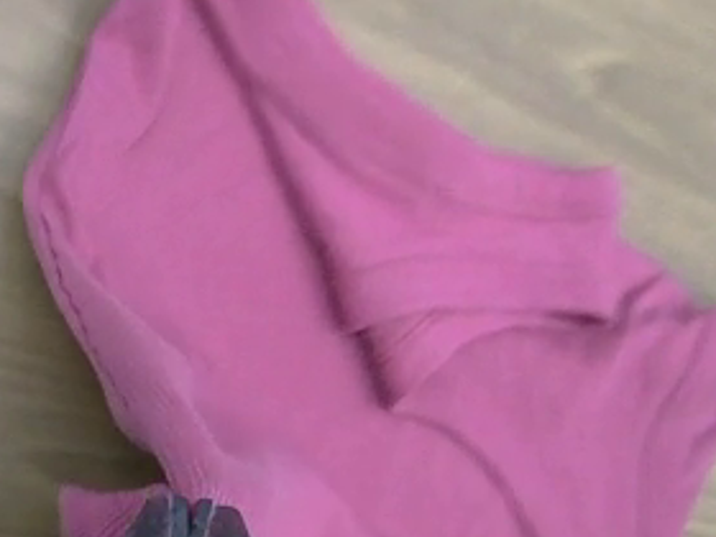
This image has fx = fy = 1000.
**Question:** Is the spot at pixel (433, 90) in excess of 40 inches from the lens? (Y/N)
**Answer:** N.

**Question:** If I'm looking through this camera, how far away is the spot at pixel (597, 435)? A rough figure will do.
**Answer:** The depth at the spot at pixel (597, 435) is 16 inches.

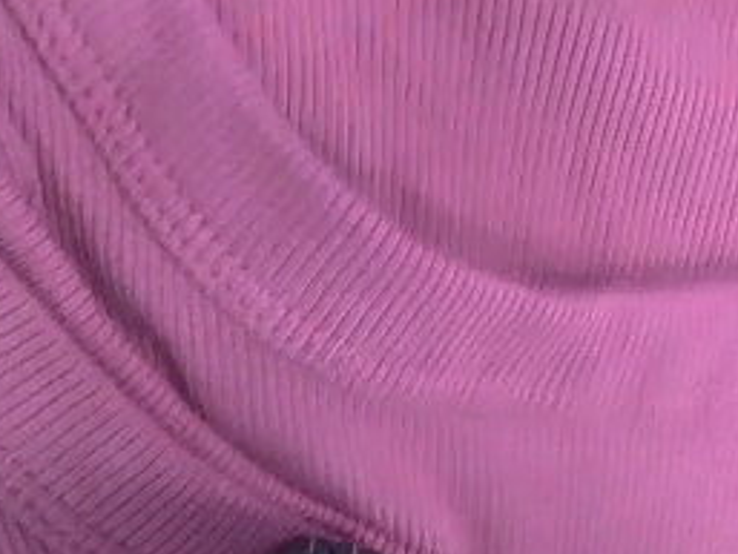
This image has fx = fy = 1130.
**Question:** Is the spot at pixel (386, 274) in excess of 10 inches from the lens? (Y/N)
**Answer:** N.

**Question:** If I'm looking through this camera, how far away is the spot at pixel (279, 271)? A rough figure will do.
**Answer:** The depth at the spot at pixel (279, 271) is 6 inches.

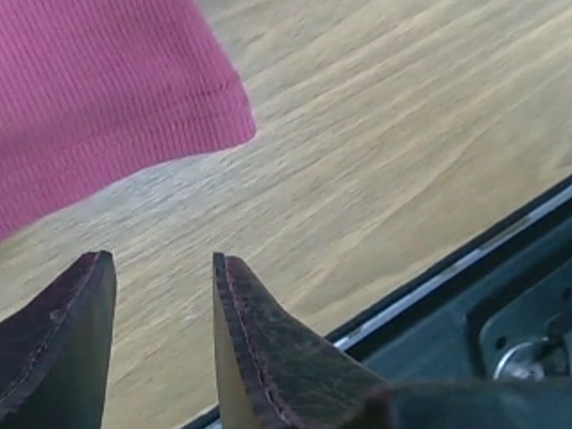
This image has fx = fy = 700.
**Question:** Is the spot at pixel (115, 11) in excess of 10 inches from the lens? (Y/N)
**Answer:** N.

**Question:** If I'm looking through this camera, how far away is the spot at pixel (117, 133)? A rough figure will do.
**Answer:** The depth at the spot at pixel (117, 133) is 8 inches.

